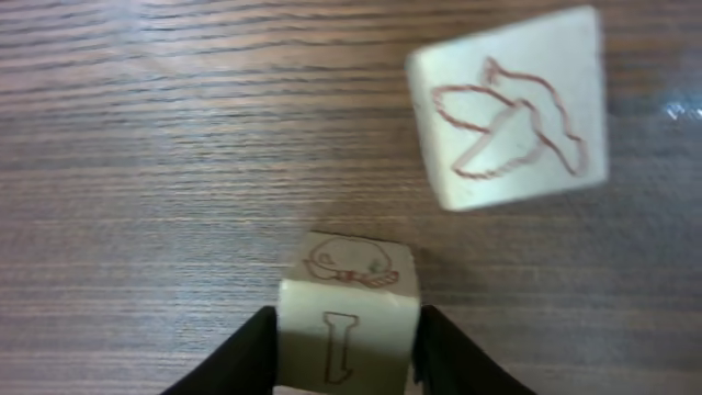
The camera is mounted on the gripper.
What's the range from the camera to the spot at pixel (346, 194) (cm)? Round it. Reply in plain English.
Somewhere near 10 centimetres.
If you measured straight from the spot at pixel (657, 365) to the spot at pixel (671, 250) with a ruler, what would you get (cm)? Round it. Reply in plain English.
Approximately 4 centimetres.
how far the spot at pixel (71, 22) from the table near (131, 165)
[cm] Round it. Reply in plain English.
Looks like 4 centimetres.
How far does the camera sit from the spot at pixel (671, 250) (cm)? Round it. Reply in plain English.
That's 10 centimetres.
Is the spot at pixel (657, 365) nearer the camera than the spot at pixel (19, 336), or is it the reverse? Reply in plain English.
It's the spot at pixel (657, 365).
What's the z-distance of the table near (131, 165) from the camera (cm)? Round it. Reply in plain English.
It's roughly 11 centimetres from the lens.
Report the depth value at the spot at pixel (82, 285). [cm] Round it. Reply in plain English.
12 centimetres.
